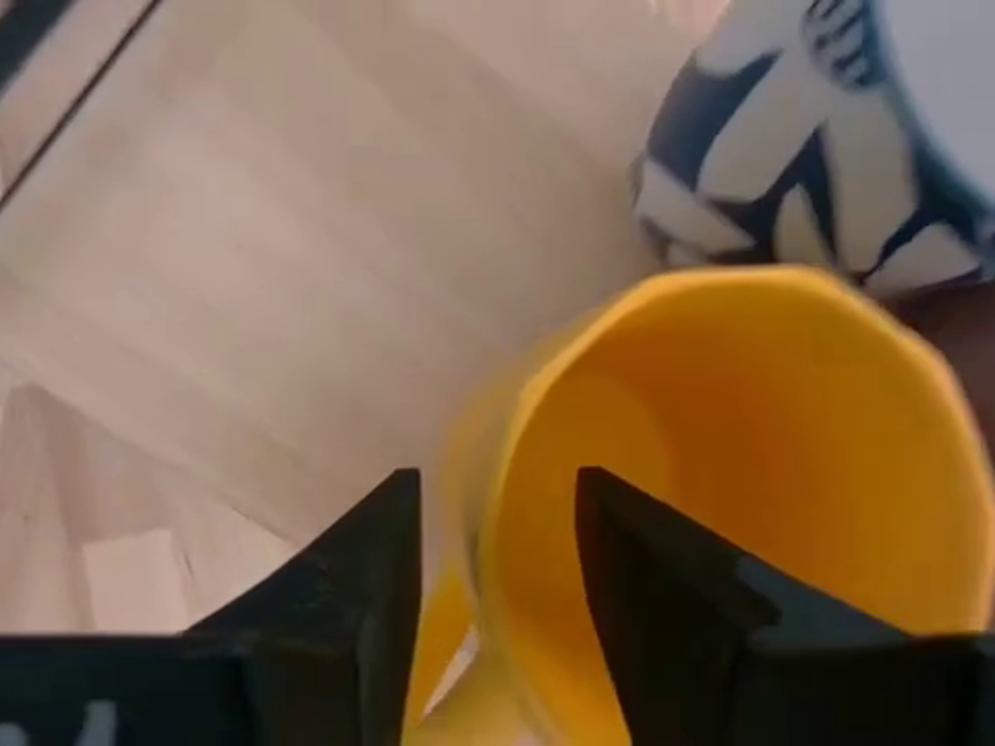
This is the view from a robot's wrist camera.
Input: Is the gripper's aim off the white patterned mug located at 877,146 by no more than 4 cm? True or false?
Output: False.
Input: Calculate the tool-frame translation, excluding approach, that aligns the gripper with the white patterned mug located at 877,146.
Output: Right by 6.0 cm and up by 5.3 cm.
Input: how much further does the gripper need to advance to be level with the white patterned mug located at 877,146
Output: ~1.8 cm.
